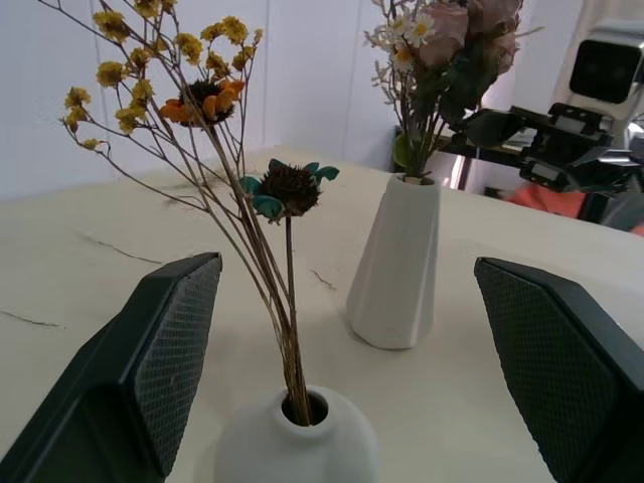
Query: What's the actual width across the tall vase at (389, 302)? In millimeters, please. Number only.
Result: 59
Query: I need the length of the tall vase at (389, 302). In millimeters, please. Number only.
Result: 143
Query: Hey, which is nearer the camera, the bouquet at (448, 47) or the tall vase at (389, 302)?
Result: bouquet
